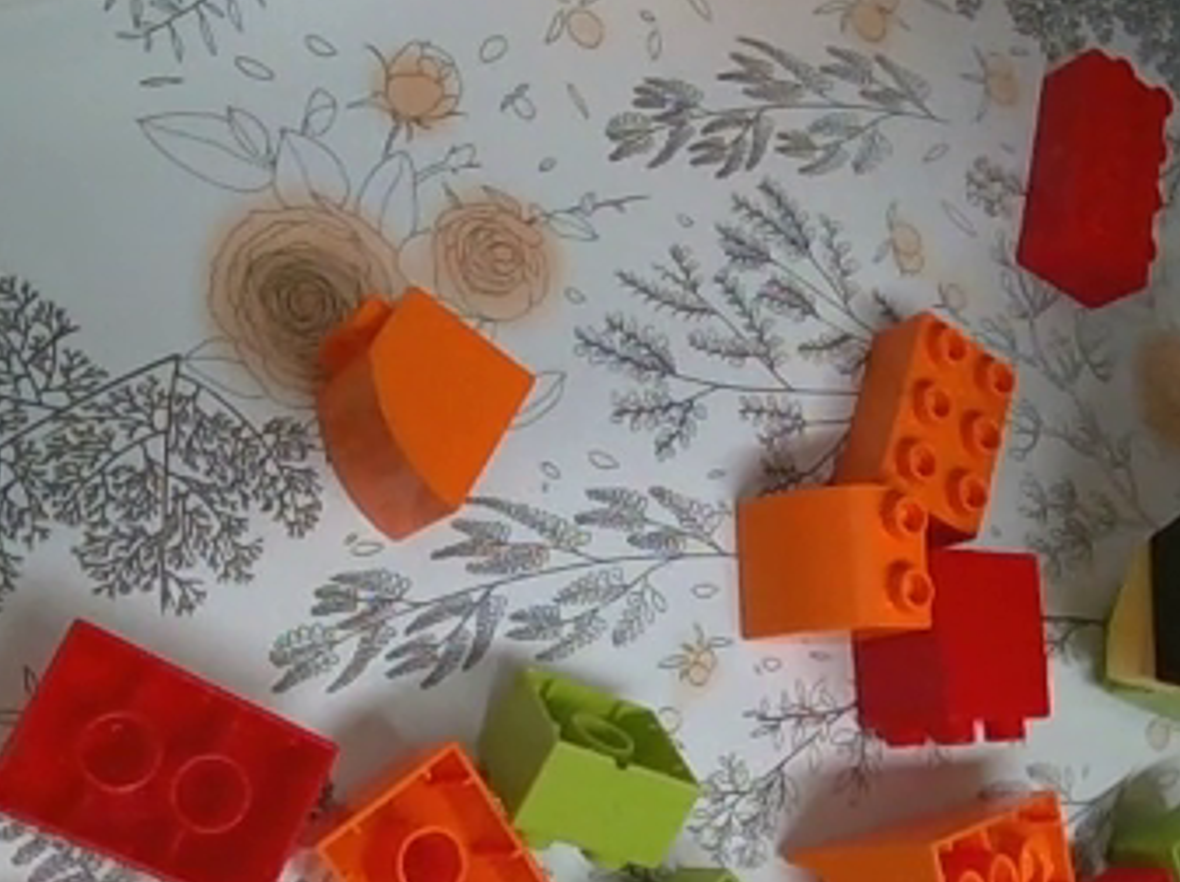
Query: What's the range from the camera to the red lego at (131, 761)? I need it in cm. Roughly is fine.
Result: I'd say 22 cm.
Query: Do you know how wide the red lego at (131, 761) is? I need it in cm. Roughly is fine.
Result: Around 3 cm across.
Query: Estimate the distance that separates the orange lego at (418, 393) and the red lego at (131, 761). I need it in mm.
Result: Approximately 79 mm.
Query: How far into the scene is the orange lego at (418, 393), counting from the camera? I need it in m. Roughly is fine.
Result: About 0.24 m.
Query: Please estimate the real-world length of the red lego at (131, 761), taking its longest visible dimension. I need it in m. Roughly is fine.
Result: Somewhere around 0.05 m.
